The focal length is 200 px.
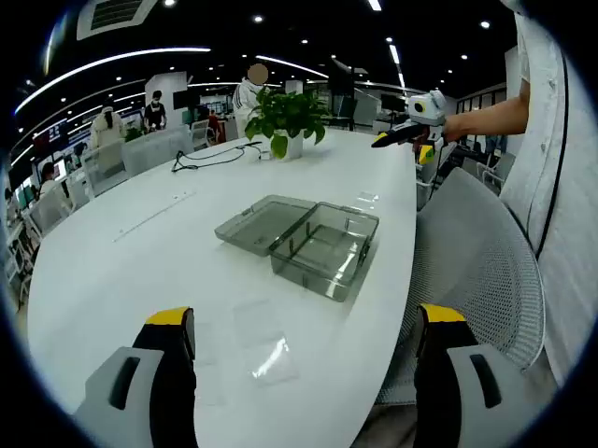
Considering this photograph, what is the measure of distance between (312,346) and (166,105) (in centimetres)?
565.8

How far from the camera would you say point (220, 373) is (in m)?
0.146

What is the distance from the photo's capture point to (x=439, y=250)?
0.898ft

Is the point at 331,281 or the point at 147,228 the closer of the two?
the point at 331,281

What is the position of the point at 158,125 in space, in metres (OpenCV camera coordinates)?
(-2.699, -1.818, 2.594)

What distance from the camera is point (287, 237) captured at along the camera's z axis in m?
0.290

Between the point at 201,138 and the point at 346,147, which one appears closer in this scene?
the point at 346,147

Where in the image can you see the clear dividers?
(264,343)

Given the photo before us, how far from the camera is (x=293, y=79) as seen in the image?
457.0cm

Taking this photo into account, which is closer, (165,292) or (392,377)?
(392,377)

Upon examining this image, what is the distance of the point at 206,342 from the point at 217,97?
591.3 centimetres

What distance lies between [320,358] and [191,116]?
12.851 ft

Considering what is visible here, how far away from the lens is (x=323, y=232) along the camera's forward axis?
35.7cm

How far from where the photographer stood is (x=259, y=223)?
13.33 inches

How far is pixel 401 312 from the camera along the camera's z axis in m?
0.213

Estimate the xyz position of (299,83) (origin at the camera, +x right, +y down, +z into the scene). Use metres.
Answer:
(-0.106, -4.017, 4.644)

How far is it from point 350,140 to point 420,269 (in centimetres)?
119.2

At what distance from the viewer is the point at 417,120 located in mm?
329
